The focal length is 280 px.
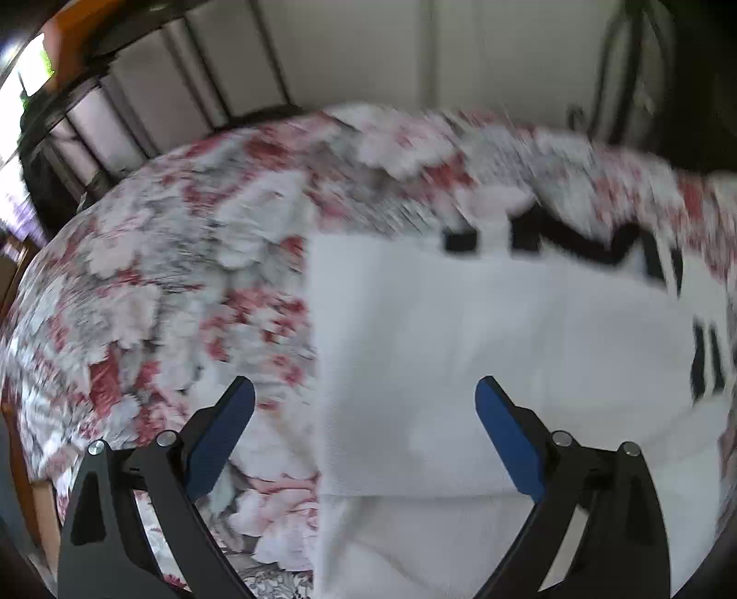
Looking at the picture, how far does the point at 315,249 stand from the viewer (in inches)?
7.46

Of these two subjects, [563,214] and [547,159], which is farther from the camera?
[547,159]

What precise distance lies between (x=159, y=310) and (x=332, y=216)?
6.35 inches

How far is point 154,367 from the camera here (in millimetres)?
167

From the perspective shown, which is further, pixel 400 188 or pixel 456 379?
pixel 400 188

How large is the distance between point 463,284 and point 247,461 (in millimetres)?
166

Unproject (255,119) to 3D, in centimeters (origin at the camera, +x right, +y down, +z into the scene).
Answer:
(-25.4, -42.8, 52.2)

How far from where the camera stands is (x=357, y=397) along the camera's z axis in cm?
14.7

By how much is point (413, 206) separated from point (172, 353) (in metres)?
0.207

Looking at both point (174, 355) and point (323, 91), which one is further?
point (323, 91)

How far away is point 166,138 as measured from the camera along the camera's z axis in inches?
23.52

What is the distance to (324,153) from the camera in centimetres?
21.8

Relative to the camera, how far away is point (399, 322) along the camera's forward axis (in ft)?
0.521

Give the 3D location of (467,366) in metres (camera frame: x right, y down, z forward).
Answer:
(0.055, 0.034, 0.142)

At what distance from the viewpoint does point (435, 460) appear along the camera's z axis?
0.127 metres

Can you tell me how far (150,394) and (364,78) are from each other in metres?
0.710

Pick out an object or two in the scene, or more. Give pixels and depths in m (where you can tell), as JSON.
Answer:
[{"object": "white garment", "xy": [484, 332], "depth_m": 0.145}, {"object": "floral bedspread", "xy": [161, 277], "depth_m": 0.201}, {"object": "slatted headboard", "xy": [152, 102]}]

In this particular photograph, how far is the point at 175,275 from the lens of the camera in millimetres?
201
